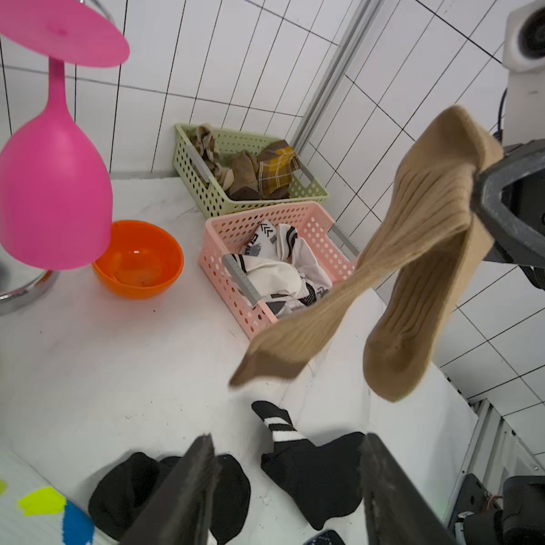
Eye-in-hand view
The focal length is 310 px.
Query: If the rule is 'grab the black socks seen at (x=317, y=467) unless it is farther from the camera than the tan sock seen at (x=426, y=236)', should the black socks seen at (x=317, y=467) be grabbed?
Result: No.
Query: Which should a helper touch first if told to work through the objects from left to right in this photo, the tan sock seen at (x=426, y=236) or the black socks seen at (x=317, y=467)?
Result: The black socks.
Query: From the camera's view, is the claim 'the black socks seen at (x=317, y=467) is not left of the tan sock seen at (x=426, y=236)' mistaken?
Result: Yes.
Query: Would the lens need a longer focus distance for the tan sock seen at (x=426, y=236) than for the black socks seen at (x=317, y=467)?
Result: No.
